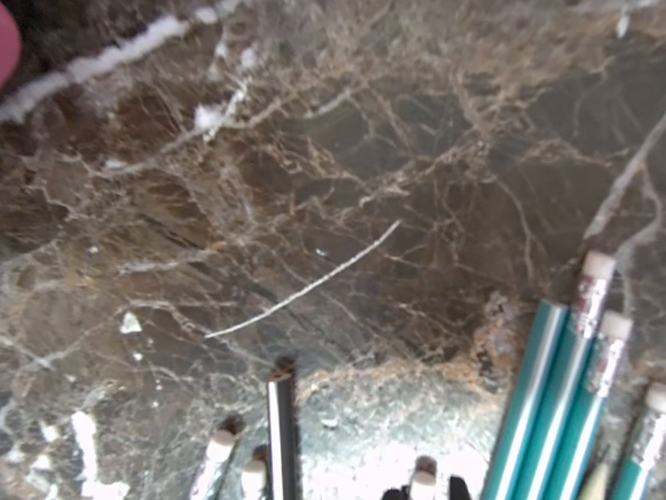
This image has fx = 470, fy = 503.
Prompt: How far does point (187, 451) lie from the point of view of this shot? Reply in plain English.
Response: About 15.5 centimeters from the camera.

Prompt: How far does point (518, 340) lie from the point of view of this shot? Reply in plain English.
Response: About 12.3 centimeters from the camera.

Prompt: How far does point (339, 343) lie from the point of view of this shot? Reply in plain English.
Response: About 13.7 centimeters from the camera.

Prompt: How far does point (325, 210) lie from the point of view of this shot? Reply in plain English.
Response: About 13.3 centimeters from the camera.

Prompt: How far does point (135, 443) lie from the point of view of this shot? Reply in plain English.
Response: About 15.9 centimeters from the camera.

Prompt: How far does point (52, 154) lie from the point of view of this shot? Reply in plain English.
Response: About 15.4 centimeters from the camera.

